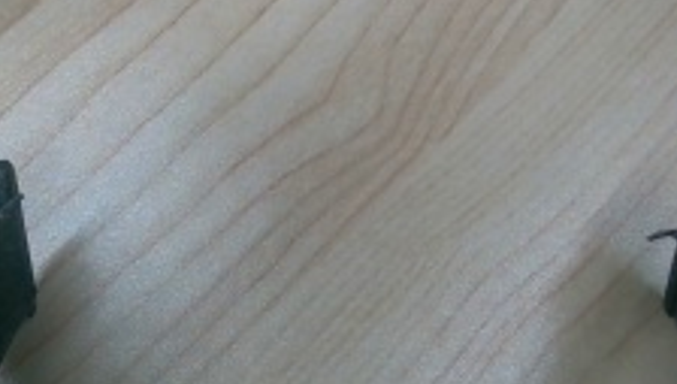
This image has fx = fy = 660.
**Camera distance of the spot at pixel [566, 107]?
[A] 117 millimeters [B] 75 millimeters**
[A]

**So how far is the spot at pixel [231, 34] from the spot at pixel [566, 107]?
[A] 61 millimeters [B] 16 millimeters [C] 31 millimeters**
[A]

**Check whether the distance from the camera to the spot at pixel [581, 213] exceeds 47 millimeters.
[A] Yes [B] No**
[A]

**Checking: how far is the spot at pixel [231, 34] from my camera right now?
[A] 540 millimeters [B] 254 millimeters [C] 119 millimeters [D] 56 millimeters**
[C]

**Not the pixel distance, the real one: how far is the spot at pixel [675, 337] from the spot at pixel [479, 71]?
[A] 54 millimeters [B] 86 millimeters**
[A]

